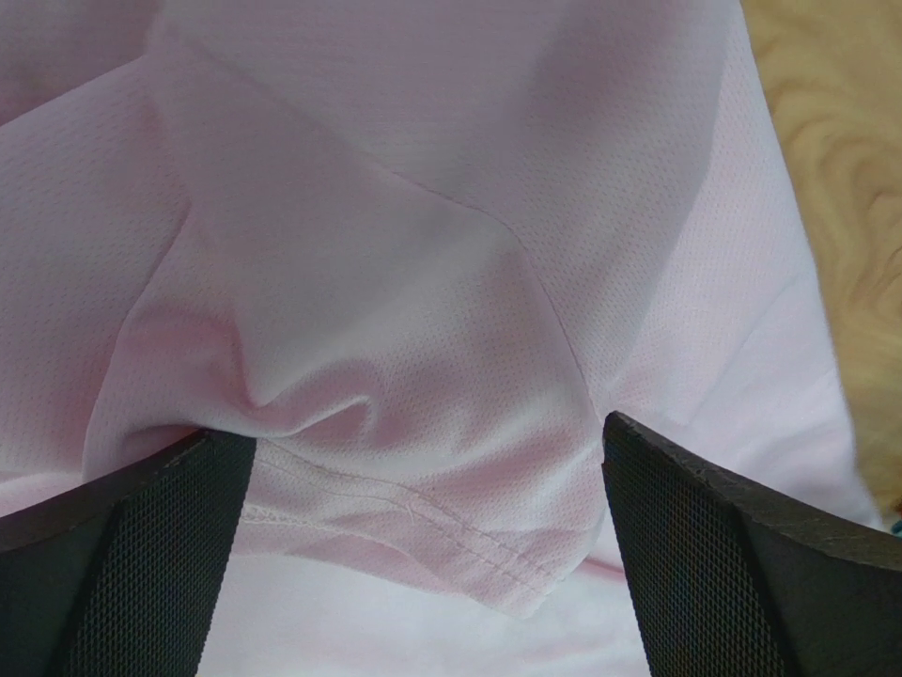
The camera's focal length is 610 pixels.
Input: Sideways distance, fingertips to the cloth at column 376, row 233?
Output: Left by 1.0 cm
Input: How far ahead, along the approach direction, is the cloth at column 376, row 233 from the gripper fingers?
Output: 1.8 cm
